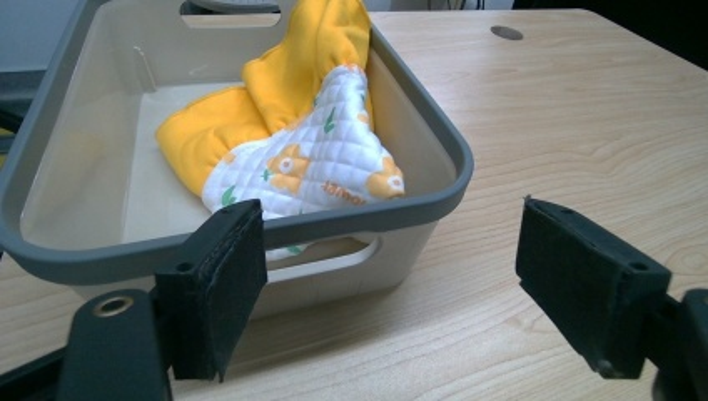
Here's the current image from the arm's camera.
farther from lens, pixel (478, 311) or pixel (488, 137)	pixel (488, 137)
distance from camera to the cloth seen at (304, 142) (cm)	21.5
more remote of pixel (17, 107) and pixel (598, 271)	pixel (17, 107)
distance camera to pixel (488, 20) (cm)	55.4
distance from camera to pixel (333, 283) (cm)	18.5
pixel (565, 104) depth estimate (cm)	40.3
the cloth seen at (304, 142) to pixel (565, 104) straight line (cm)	33.3
